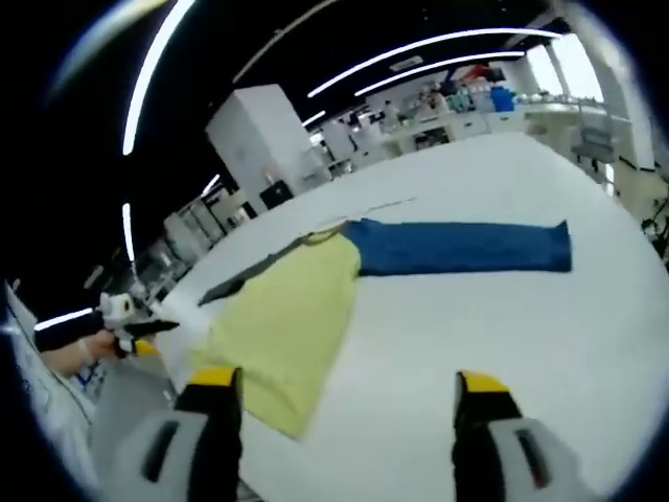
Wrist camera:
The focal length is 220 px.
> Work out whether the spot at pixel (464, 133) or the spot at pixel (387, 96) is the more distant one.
the spot at pixel (387, 96)
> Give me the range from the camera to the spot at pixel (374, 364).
about 200mm
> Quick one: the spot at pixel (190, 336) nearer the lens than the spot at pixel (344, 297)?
nope
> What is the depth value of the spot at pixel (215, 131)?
about 2523mm
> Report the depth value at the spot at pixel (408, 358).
about 188mm
